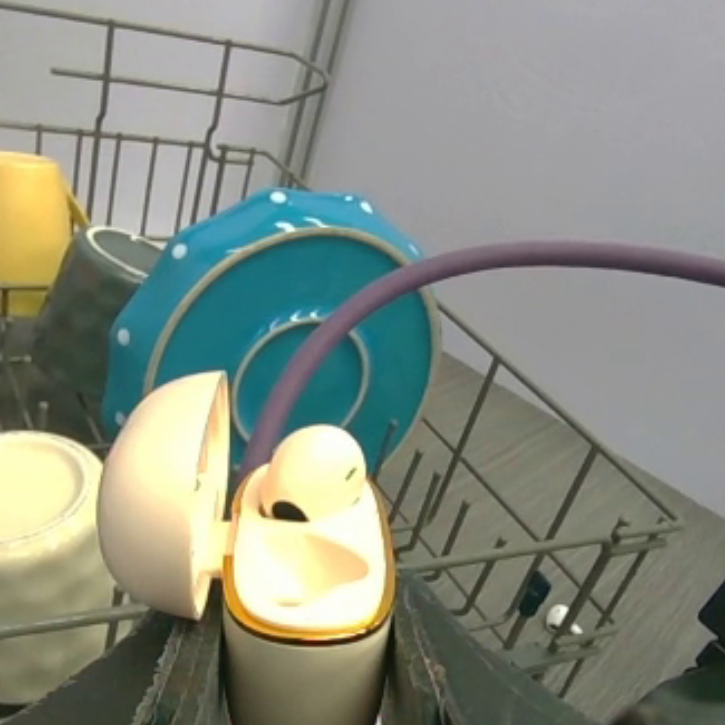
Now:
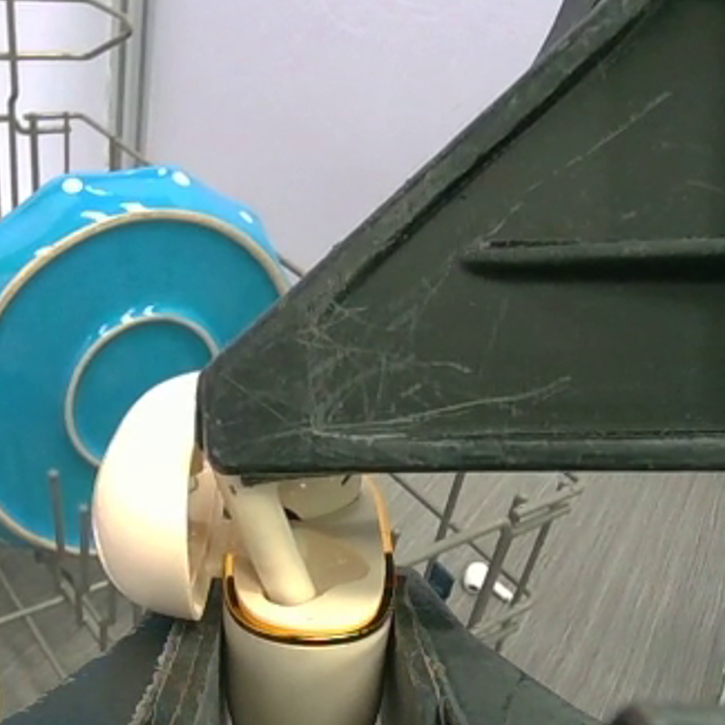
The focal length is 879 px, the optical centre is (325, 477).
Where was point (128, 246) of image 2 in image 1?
[310, 256]
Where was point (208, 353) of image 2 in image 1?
[358, 359]
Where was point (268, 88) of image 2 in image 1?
[429, 155]
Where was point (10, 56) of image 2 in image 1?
[217, 93]
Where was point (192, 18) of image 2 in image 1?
[370, 85]
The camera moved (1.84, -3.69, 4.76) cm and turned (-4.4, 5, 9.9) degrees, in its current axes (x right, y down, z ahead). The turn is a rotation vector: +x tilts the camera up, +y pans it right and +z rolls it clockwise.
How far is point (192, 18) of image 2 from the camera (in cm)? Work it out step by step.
Same point in image 1: (370, 85)
Lens distortion: small
Corrected for the turn = (370, 85) rotated by (4.4, -5, -9.9) degrees = (217, 5)
Disparity in x = 217 − 192 = 25 px
Pixels from centre = 217 − 325 = -108 px
Depth = (focal length × move right − pixels from centre × move ahead) ÷ disparity = (879 × 1.84 − (-108) × 4.76) ÷ 25 = (1617.36 − (-514.08)) ÷ 25 = 2131.44 ÷ 25 = 85.3 cm
